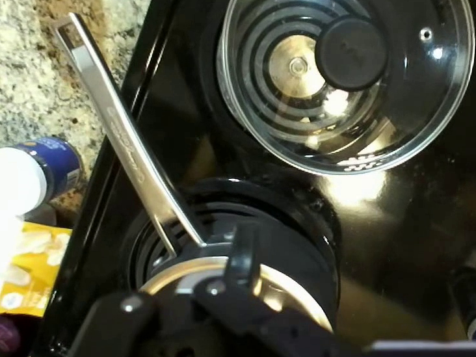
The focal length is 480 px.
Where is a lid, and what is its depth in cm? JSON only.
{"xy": [346, 45], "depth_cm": 33.7}
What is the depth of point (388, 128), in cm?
43.4
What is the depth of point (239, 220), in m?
0.441
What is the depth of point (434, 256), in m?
0.477
